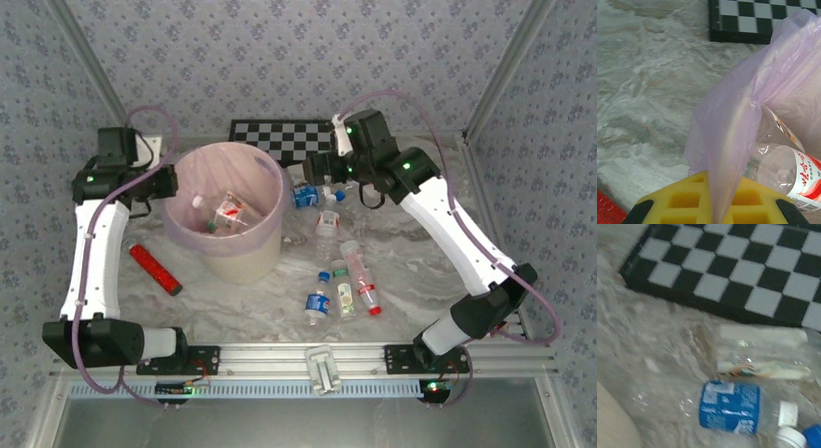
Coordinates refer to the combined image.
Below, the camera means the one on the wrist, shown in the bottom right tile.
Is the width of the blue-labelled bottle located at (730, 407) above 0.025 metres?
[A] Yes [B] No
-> A
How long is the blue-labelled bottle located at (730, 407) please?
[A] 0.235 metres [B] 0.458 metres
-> A
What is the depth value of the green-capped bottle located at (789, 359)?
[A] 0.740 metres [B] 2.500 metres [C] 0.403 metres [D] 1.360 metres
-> C
